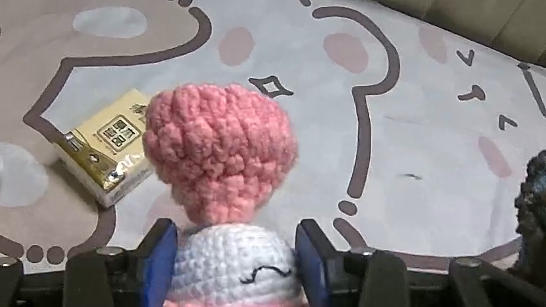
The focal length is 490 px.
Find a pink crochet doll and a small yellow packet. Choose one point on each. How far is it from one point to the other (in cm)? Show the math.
Pink crochet doll: at (221, 146), depth ~ 14.7 cm
Small yellow packet: at (102, 152), depth ~ 31.0 cm
Difference across the image ~ 8.5 cm
Depth difference = 31.0 - 14.7 = 16.3 cm
Straight-line distance = sqrt(difference across the image**2 + depth difference**2) = sqrt(8.5**2 + 16.3**2) = 18.4 cm
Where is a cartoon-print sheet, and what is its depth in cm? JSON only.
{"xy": [420, 129], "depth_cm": 40.9}
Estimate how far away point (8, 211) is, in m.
0.299
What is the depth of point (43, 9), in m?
0.416
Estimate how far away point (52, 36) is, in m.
0.400
